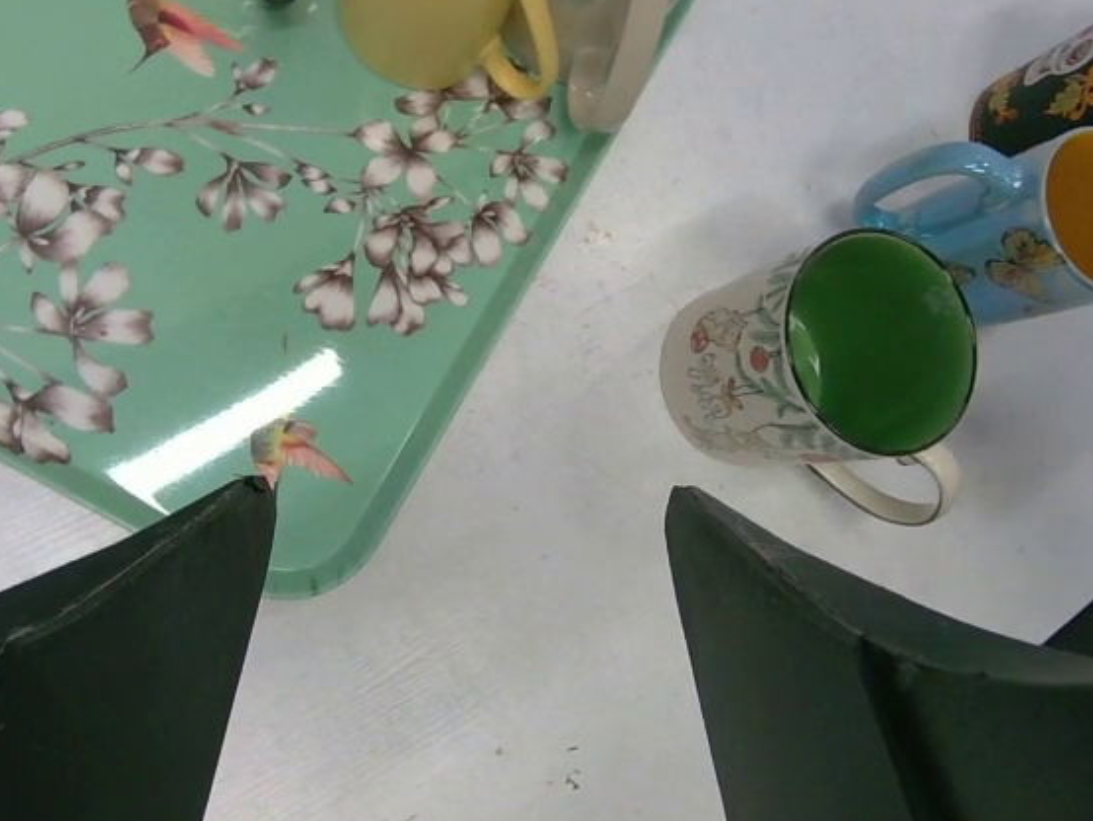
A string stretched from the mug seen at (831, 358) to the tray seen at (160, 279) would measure 34.6 cm.
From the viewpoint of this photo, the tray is 35.4 cm away.
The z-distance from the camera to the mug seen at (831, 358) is 42.3 cm.
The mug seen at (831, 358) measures 12.9 cm across.
